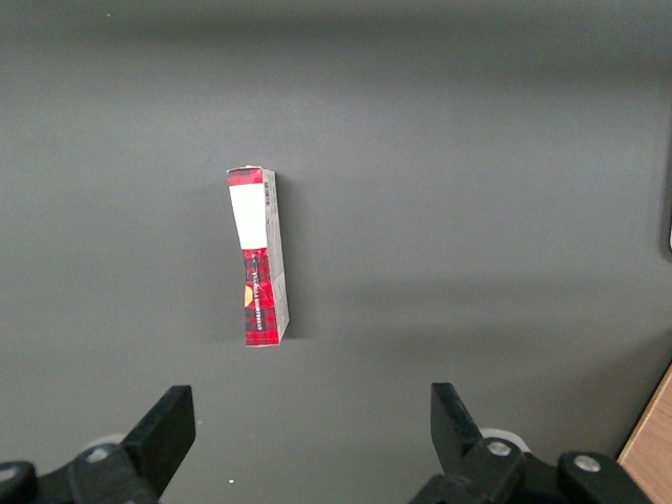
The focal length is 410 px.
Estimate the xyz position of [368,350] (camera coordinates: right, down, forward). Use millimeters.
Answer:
(40, 128, 563)

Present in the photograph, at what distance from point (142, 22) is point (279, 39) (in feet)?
0.54

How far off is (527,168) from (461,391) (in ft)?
1.08

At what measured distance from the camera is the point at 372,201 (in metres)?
0.52

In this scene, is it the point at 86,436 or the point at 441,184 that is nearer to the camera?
the point at 441,184

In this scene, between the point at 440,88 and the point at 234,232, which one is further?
the point at 234,232

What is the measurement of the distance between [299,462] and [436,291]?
0.32 metres

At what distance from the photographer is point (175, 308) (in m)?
0.55

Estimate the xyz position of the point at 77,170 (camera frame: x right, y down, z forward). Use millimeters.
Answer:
(-333, -110, 514)

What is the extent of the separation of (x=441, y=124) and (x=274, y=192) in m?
0.22

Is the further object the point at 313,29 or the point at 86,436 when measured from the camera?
the point at 86,436

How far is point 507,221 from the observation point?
527 mm

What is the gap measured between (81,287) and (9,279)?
94 millimetres

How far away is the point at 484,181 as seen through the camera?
0.52m

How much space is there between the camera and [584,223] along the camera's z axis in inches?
20.78

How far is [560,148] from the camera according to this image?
0.51 meters

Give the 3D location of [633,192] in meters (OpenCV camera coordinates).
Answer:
(0.380, -0.084, 0.522)

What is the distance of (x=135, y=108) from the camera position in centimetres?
50.1

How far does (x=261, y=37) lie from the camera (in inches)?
19.20

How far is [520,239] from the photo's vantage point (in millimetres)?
532

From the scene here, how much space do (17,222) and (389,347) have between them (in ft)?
1.70
